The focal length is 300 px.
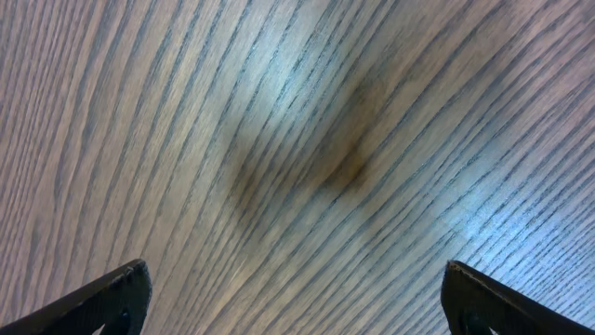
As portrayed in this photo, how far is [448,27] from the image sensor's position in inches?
4.68

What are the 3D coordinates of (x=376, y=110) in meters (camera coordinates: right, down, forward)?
(0.036, -0.024, 0.132)

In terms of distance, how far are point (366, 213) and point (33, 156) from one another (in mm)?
186

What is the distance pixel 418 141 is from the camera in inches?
5.21

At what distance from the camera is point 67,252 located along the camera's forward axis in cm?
18.3

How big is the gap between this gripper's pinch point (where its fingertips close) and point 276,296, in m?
0.08

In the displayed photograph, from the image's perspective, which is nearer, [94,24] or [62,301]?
[62,301]

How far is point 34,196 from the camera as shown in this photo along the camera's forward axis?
176mm

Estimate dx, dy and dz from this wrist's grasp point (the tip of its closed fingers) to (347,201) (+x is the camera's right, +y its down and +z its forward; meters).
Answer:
(0.025, -0.018, 0.050)

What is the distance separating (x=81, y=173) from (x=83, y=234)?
3.9 centimetres

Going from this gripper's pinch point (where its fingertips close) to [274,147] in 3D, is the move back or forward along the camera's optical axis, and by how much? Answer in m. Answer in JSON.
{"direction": "forward", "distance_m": 0.049}

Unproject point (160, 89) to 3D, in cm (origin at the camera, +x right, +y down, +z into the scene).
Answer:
(-6.5, -3.7, 14.6)

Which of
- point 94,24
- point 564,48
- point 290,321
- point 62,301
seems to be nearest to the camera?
point 62,301

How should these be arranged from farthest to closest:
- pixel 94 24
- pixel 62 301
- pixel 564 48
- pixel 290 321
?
pixel 290 321
pixel 94 24
pixel 564 48
pixel 62 301

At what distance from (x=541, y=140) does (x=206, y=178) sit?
0.497ft

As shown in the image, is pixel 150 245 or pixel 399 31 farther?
pixel 150 245

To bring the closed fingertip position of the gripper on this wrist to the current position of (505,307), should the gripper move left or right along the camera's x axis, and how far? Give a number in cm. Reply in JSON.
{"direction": "right", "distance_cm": 4.8}

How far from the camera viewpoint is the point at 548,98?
120 millimetres

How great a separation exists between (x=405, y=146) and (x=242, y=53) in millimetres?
84

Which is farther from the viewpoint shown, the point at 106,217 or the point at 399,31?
the point at 106,217

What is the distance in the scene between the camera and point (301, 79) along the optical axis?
13.3cm

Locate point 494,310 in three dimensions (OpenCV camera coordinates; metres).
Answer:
(0.047, 0.034, 0.071)

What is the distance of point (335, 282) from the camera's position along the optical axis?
15.8 centimetres

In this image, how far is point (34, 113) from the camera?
160mm

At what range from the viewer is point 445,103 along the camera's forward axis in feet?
0.41

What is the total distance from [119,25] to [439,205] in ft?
0.56

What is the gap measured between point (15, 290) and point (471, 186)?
0.929 ft
